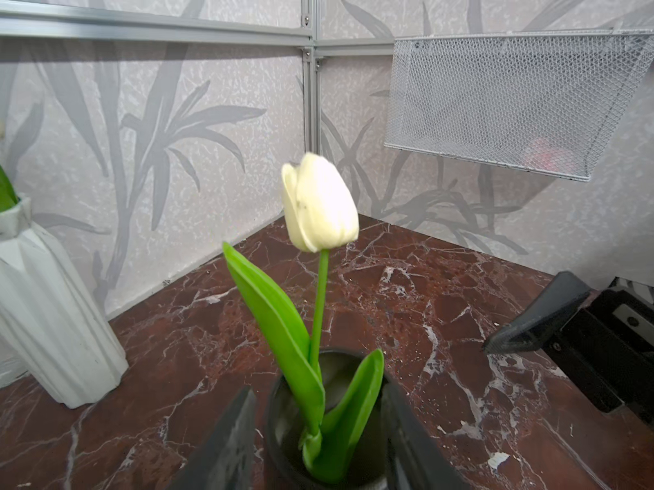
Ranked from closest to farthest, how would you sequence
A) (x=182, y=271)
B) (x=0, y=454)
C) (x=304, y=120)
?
(x=0, y=454)
(x=182, y=271)
(x=304, y=120)

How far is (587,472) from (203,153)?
70.9 centimetres

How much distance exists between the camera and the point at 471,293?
51.7cm

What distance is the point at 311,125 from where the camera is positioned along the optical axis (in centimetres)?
77.3

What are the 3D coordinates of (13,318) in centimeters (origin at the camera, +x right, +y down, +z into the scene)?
(-30.2, 6.6, 25.4)

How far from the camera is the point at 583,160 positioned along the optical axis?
45.2 centimetres

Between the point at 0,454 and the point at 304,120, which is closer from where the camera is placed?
the point at 0,454

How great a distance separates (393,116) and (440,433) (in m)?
0.523

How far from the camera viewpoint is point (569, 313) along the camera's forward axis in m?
0.206

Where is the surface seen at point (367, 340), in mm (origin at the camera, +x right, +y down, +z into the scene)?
(61, 138, 428)

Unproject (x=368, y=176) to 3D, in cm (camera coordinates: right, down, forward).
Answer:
(11.5, -17.9, 77.2)

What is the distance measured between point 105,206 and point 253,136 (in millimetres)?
335

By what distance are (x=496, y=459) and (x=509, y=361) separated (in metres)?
0.139

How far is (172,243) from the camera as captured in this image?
55.0cm

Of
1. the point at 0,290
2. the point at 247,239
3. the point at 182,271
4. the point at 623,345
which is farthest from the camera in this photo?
the point at 247,239

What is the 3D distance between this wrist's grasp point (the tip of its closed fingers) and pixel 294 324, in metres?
0.044

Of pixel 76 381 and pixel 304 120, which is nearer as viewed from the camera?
pixel 76 381

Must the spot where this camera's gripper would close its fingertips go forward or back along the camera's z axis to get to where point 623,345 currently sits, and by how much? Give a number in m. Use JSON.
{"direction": "forward", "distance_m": 0.097}

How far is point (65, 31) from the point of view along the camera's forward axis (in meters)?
0.315

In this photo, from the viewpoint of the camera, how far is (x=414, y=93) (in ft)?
1.974

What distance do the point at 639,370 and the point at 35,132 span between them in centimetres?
64.5

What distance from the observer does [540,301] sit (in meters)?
0.196

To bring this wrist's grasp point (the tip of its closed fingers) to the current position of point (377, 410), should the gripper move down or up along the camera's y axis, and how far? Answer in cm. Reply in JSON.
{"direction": "down", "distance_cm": 3.7}

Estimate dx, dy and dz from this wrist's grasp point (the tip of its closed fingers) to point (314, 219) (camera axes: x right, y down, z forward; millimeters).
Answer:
(-2, -61, 27)

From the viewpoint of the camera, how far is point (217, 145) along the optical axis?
0.575 meters

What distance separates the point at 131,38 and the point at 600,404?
0.619m

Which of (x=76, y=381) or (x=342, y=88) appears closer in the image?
(x=76, y=381)
